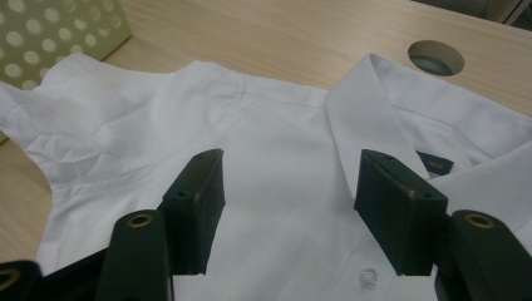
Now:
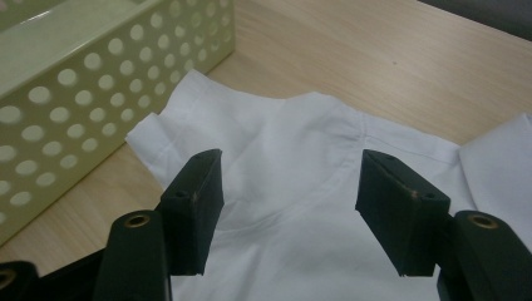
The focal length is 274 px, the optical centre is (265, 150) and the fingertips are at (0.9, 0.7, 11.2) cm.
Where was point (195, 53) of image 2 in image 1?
[79, 38]
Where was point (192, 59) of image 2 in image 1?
[79, 45]
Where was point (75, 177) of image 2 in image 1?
out of view
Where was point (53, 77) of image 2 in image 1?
out of view
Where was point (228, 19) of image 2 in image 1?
[112, 4]
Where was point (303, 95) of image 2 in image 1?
[187, 66]
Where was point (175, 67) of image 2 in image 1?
[57, 52]
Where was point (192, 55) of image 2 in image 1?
[77, 40]
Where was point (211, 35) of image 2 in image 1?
[95, 20]
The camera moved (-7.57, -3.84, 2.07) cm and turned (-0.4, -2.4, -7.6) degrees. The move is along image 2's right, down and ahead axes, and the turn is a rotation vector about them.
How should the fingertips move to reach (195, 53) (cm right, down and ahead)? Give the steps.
Match in image 1: (79, 38)
Lens distortion: small
Corrected for the turn = (79, 38) rotated by (0.4, 2.4, 7.6) degrees = (111, 16)
Shift in x = 111 - 195 = -84 px
Pixels from centre = 111 - 265 = -154 px
Depth = (focal length * move right - pixels from centre * move ahead) / shift = (274 * (-7.57) - (-154) * 2.07) / (-84) = (-2074.18 - (-318.78)) / (-84) = -1755.4 / (-84) = 20.9 cm
Right of the camera = (x - centre x) * depth / focal length = (195 - 265) * 20.9 / 274 = -5.3 cm
Down from the camera = (y - centre y) * depth / focal length = (53 - 150) * 20.9 / 274 = -7.4 cm
From the fingertips = (right, down, depth) - fingertips = (-5.3, -7.4, 20.9) - (0.9, 0.7, 11.2) = (-6.2, -8.1, 9.7) cm
If I closed now, would that point be between the fingertips? no
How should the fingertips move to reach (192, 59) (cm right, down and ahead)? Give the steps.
Match in image 1: (79, 45)
Lens distortion: small
Corrected for the turn = (79, 45) rotated by (0.4, 2.4, 7.6) degrees = (110, 23)
Shift in x = 110 - 192 = -82 px
Pixels from centre = 110 - 265 = -155 px
Depth = (focal length * move right - pixels from centre * move ahead) / shift = (274 * (-7.57) - (-155) * 2.07) / (-82) = (-2074.18 - (-320.85)) / (-82) = -1753.33 / (-82) = 21.4 cm
Right of the camera = (x - centre x) * depth / focal length = (192 - 265) * 21.4 / 274 = -5.7 cm
Down from the camera = (y - centre y) * depth / focal length = (59 - 150) * 21.4 / 274 = -7.1 cm
From the fingertips = (right, down, depth) - fingertips = (-5.7, -7.1, 21.4) - (0.9, 0.7, 11.2) = (-6.6, -7.8, 10.2) cm
If I closed now, would that point be between the fingertips? no
